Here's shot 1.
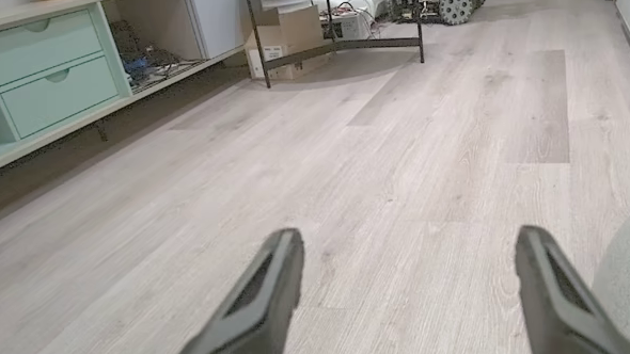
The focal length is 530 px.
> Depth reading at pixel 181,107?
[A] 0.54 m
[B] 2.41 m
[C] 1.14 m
[B] 2.41 m
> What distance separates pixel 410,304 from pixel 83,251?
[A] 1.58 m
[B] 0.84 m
[B] 0.84 m
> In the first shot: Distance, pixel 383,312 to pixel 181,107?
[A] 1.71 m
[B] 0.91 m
[A] 1.71 m
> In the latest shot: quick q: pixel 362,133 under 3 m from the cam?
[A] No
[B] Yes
[B] Yes
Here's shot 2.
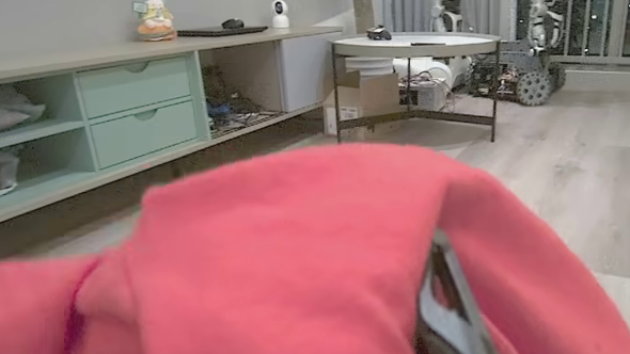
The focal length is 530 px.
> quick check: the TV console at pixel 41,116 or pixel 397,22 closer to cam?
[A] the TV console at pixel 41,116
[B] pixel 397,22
[A] the TV console at pixel 41,116
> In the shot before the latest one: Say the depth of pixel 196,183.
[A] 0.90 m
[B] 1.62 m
[B] 1.62 m
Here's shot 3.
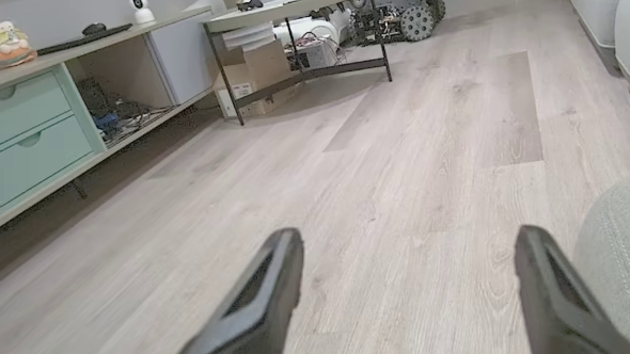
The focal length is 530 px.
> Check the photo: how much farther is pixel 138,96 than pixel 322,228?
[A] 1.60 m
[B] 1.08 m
[B] 1.08 m
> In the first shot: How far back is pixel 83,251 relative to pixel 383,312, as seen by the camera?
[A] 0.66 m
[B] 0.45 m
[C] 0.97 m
[B] 0.45 m
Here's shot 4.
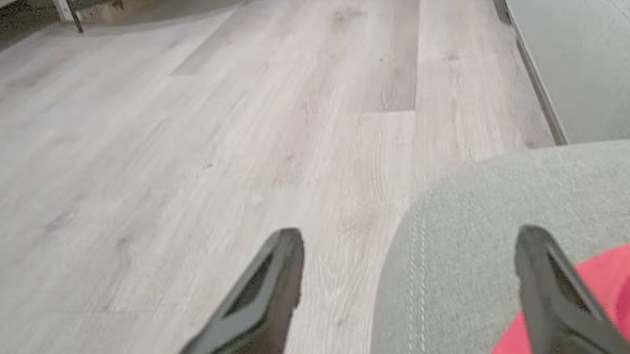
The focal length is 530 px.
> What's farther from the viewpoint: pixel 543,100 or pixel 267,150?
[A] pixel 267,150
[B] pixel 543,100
[A] pixel 267,150
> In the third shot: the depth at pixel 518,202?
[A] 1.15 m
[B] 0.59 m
[A] 1.15 m
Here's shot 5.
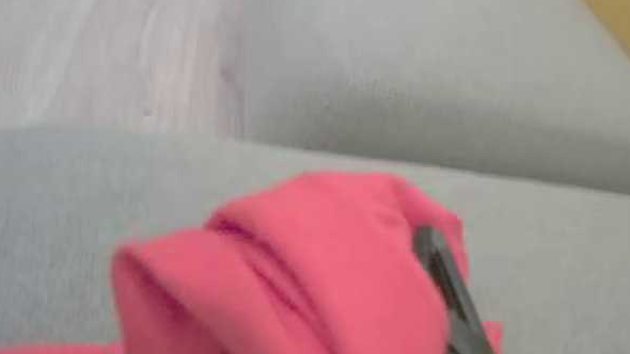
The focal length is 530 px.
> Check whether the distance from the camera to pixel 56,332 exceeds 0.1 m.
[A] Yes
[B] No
[A] Yes
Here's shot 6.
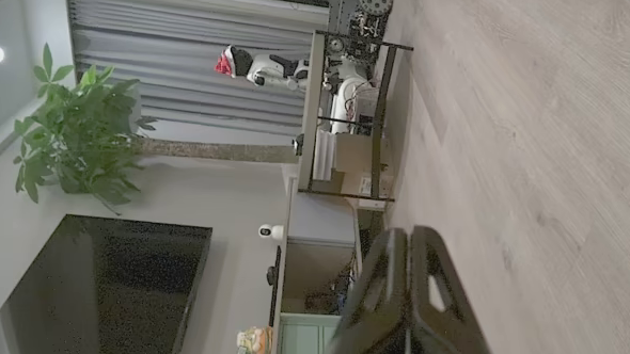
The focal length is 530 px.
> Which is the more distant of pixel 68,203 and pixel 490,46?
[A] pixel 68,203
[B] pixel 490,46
[A] pixel 68,203
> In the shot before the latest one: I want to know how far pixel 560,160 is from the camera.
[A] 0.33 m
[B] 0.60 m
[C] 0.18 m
[B] 0.60 m
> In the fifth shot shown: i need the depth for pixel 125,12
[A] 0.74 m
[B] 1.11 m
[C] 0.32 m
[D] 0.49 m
[B] 1.11 m
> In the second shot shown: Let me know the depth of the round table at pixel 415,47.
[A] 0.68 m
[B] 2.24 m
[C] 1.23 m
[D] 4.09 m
[B] 2.24 m
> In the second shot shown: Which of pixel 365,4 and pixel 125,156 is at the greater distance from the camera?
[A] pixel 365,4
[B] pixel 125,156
[A] pixel 365,4
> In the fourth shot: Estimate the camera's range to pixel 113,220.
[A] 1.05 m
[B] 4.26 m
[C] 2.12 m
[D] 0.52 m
[A] 1.05 m
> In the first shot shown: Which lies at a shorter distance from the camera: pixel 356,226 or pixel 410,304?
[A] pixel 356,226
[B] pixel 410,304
[B] pixel 410,304
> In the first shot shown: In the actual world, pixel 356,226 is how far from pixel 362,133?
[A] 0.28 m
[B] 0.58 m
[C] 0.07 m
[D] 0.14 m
[B] 0.58 m
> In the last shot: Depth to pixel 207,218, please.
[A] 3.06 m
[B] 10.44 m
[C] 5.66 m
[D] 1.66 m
[A] 3.06 m
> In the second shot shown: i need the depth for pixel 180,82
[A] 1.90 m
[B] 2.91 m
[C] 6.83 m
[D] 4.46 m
[A] 1.90 m
